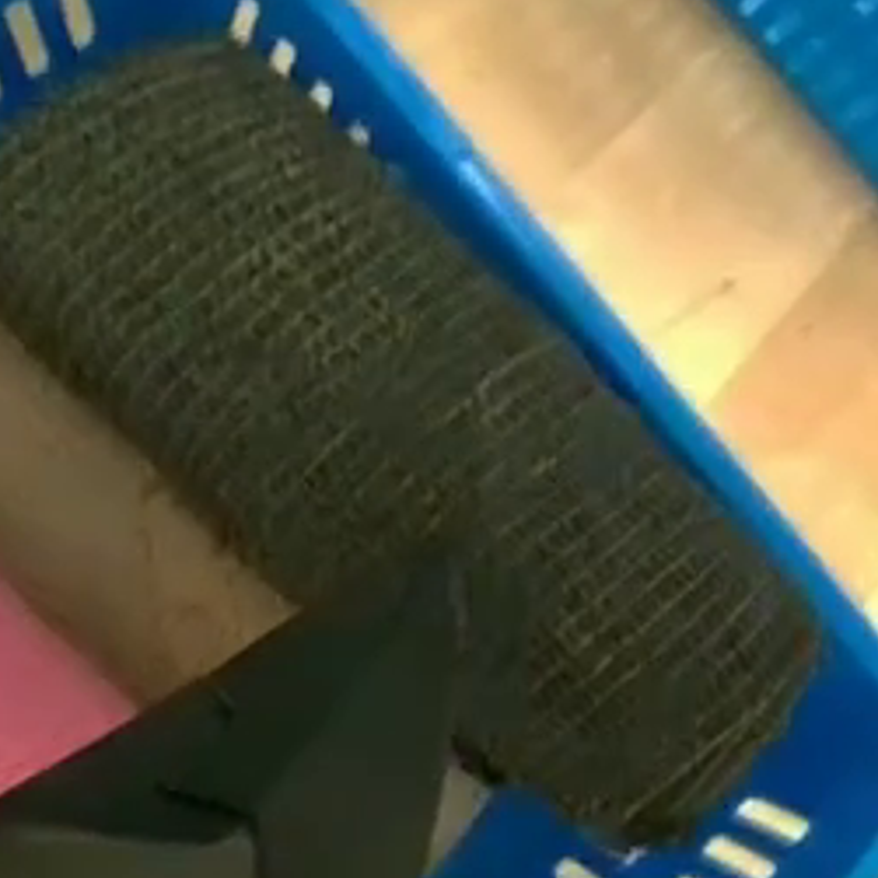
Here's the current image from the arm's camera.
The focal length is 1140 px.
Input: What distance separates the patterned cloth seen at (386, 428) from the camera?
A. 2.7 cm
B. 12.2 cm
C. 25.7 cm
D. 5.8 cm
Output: B.
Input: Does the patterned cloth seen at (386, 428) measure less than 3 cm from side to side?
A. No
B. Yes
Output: A.
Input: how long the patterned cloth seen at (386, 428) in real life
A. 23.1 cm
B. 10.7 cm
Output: B.
